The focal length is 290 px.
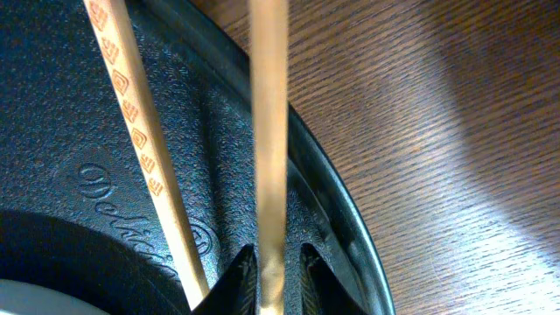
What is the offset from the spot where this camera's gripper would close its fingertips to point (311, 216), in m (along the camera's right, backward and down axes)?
(0.011, -0.001, -0.014)

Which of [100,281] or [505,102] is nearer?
[505,102]

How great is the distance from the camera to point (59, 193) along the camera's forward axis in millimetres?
107

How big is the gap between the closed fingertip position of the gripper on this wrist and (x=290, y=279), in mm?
18

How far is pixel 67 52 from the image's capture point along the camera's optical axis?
0.090 m

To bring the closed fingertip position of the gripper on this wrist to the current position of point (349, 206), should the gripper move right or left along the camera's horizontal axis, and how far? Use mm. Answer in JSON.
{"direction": "right", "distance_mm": 23}

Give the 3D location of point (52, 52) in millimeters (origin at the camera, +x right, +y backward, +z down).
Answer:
(-73, -90, -34)

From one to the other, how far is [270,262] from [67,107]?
0.281 feet

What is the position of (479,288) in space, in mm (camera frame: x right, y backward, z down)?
(76, -107, 49)

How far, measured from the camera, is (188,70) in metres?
0.086

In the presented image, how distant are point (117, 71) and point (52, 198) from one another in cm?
6.5

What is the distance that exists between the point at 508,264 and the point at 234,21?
12.7cm

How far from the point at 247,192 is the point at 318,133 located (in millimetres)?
32

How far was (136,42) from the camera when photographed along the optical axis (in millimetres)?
84

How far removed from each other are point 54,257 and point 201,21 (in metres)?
0.111

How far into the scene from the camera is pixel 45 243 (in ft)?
0.371

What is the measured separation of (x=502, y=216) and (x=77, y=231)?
0.158m

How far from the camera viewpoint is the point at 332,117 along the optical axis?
9.2cm

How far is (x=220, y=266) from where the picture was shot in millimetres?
110

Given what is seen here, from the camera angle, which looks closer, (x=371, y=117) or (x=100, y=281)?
(x=371, y=117)

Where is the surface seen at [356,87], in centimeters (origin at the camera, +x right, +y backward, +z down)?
(2.4, -8.9, -2.2)

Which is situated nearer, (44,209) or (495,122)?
(495,122)

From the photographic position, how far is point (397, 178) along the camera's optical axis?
0.317 ft

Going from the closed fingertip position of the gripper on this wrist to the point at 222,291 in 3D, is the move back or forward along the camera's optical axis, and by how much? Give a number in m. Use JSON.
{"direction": "back", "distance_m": 0.032}

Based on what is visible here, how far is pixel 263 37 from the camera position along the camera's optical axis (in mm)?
71
